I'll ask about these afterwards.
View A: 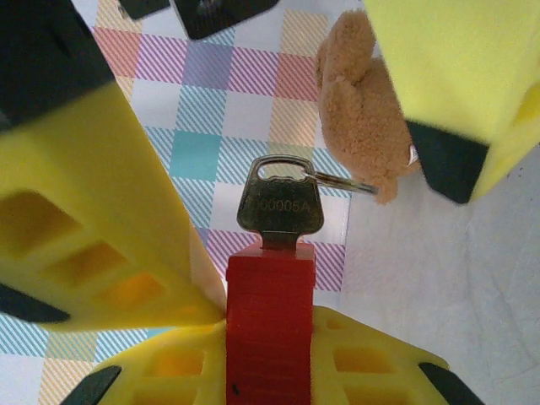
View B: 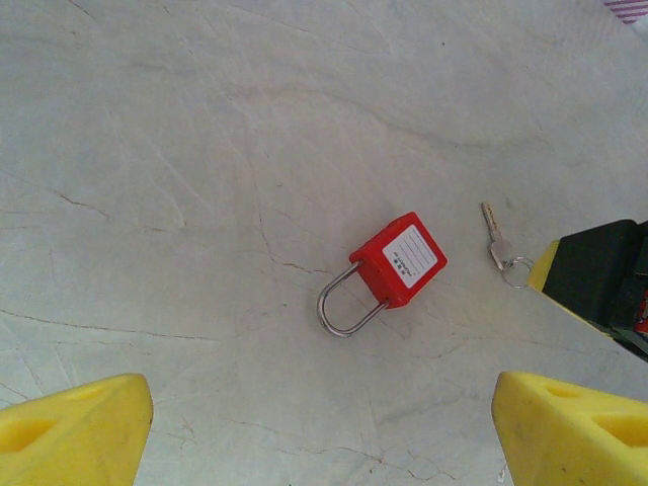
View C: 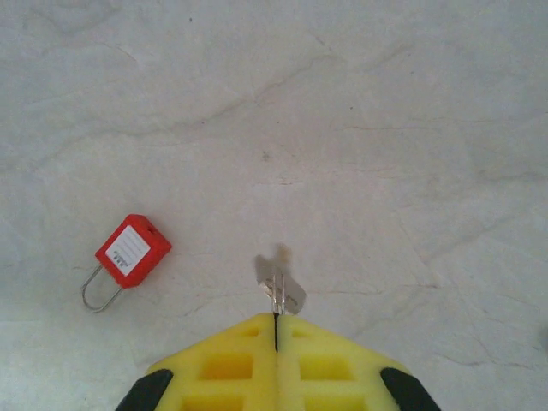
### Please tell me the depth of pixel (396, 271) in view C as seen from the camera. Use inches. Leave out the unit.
9

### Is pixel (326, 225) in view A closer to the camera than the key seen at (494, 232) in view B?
No.

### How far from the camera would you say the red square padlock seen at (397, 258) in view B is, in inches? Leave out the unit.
9

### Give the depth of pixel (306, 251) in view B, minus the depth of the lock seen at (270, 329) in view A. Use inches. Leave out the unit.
6

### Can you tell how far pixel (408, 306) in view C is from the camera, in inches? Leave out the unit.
9

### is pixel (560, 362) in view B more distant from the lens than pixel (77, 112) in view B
Yes.

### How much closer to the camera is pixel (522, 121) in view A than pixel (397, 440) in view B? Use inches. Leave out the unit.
6

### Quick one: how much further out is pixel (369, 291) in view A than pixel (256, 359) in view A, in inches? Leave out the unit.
16

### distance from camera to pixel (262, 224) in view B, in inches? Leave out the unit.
8

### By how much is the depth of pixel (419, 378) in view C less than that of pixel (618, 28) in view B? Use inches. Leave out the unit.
10

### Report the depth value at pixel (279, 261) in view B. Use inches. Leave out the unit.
8

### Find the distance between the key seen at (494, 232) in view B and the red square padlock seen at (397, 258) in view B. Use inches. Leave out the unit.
4

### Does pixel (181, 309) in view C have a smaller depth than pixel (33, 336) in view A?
Yes.

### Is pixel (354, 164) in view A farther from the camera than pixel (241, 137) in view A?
No.

